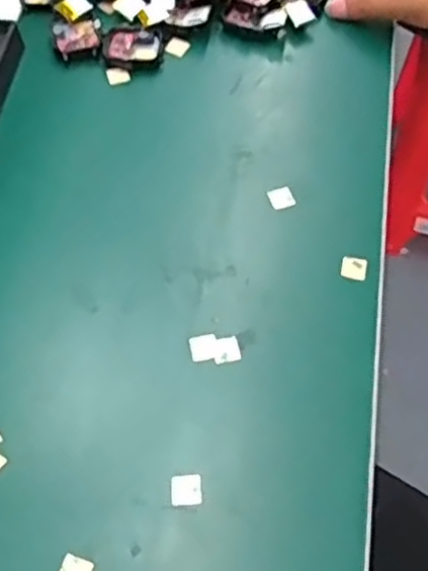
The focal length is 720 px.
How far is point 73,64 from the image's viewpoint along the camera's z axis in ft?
1.809

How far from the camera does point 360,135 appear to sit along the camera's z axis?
1.687ft

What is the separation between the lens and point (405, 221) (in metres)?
1.280

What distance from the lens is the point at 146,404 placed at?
16.20 inches

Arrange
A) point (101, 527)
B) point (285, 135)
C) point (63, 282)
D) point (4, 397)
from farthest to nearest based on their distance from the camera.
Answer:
point (285, 135) > point (63, 282) > point (4, 397) > point (101, 527)

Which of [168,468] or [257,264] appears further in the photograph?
[257,264]

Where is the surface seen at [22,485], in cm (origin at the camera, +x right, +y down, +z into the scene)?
(-10.3, 10.8, 39.0)

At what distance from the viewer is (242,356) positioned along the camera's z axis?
16.86 inches

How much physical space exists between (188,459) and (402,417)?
872 millimetres

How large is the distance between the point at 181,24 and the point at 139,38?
35 millimetres

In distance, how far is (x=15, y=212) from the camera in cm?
49.1

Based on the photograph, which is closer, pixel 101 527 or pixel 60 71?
pixel 101 527

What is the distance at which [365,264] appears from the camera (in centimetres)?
45.9

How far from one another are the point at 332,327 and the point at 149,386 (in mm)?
118

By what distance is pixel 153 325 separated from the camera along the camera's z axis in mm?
440

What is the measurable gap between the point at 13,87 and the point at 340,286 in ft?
0.926

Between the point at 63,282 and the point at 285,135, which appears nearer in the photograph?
the point at 63,282

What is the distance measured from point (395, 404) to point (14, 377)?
2.938ft

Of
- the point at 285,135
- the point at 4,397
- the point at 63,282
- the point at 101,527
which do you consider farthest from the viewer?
the point at 285,135

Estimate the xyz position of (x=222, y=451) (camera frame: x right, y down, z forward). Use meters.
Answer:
(0.005, 0.093, 0.399)

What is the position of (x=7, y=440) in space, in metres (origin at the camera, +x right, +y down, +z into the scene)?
(-0.115, 0.087, 0.403)

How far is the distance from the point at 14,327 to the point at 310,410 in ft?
0.611

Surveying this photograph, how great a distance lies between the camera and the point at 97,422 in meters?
0.406
